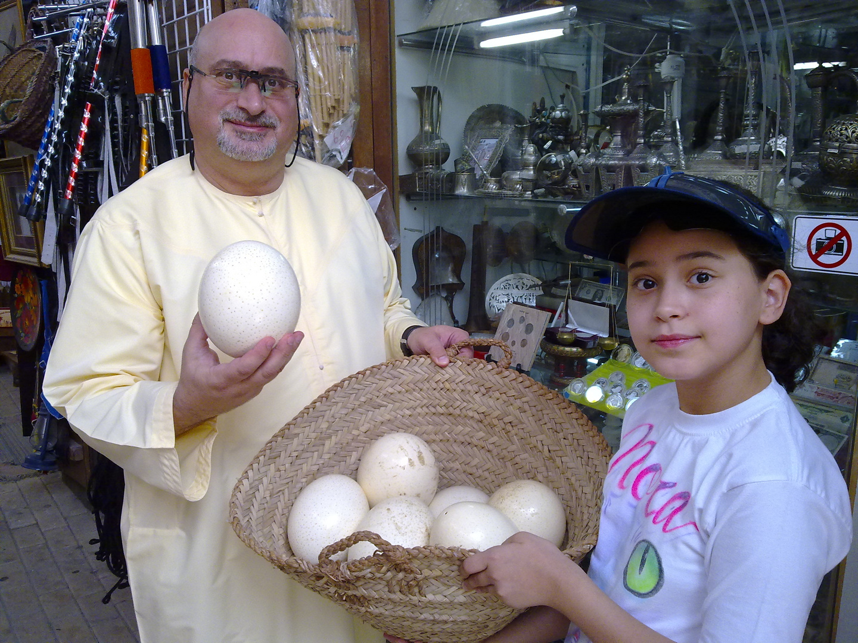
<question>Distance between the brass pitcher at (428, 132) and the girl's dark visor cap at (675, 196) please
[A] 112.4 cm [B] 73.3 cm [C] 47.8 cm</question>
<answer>A</answer>
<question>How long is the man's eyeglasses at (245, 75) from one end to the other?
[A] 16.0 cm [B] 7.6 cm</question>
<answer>A</answer>
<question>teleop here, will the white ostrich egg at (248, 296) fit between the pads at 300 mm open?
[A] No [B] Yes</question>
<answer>B</answer>
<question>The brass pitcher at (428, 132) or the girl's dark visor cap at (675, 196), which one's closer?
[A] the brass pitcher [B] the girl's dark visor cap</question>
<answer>B</answer>
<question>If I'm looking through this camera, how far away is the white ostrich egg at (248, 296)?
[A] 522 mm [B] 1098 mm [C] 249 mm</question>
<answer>B</answer>
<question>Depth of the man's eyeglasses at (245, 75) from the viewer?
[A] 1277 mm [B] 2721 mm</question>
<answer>A</answer>
